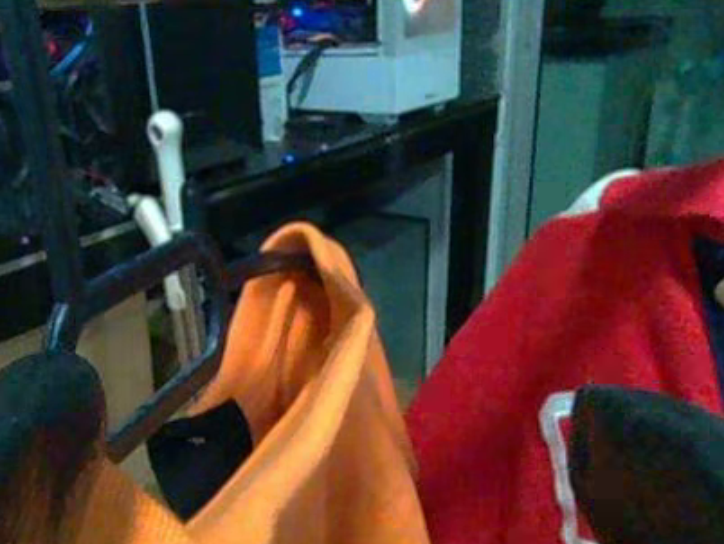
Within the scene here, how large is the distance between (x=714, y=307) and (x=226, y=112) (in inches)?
27.06

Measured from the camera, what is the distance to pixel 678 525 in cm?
8.1

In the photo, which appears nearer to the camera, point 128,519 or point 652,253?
point 128,519

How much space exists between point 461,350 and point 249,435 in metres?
0.151

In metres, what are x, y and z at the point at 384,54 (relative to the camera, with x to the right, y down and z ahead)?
(0.030, -0.319, 1.126)

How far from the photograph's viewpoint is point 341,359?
0.761 feet

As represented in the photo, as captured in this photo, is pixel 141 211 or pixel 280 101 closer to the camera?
pixel 141 211

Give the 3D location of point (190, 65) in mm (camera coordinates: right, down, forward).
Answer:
(-195, -232, 836)

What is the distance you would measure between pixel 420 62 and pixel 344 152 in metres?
0.230

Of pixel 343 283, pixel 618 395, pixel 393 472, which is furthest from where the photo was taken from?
pixel 393 472

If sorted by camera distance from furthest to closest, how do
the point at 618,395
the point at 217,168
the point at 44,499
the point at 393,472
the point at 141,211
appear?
the point at 217,168
the point at 141,211
the point at 393,472
the point at 618,395
the point at 44,499

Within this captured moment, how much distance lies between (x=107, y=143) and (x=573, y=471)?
0.766 metres

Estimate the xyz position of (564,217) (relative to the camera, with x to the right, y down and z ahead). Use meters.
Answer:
(0.091, -0.024, 0.351)

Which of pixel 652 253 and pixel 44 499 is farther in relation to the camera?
pixel 652 253

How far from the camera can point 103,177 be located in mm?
796

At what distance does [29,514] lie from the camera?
7.0 cm

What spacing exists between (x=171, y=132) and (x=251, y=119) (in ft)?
0.911

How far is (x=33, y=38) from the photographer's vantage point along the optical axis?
13.1 centimetres

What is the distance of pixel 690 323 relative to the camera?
30.7 cm

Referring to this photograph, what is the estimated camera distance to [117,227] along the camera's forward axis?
75.9 cm

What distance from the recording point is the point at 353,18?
3.921 feet

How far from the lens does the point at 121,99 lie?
2.565 ft

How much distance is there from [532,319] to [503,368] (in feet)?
0.089
